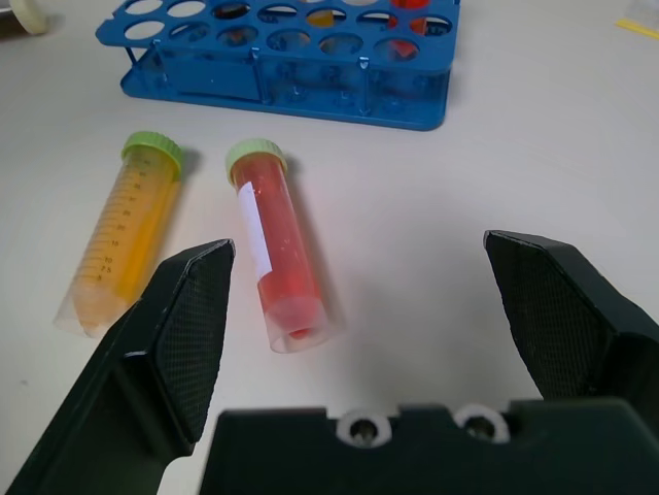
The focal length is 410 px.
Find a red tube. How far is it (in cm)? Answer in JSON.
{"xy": [279, 249], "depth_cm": 20.2}
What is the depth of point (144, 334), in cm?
6.3
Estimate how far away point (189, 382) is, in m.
0.07
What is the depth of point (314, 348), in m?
0.20
